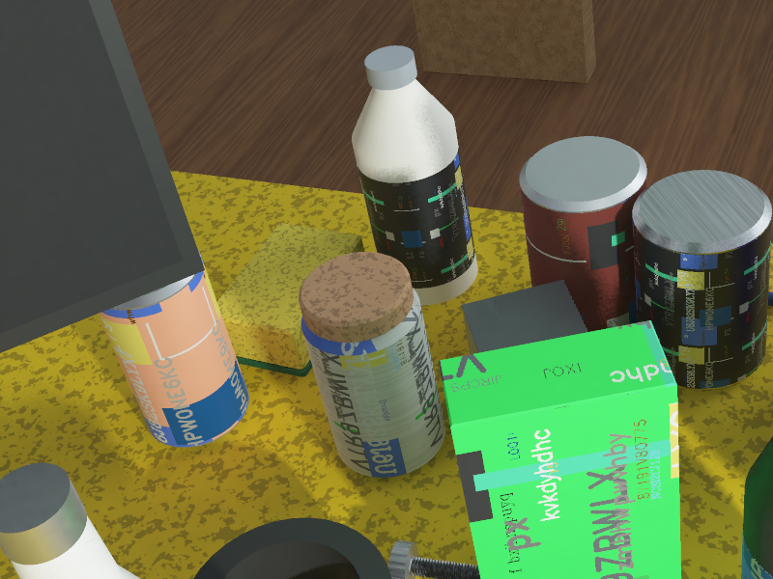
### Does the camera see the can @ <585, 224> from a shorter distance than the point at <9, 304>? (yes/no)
No.

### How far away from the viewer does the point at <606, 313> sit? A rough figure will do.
About 71cm.

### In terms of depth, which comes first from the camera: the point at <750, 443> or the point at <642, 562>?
The point at <642, 562>.

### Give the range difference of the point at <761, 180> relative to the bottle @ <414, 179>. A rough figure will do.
About 125cm.

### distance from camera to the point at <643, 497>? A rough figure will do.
About 49cm.

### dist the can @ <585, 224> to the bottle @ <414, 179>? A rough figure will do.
About 11cm.

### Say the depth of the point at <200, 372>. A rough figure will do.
About 69cm.

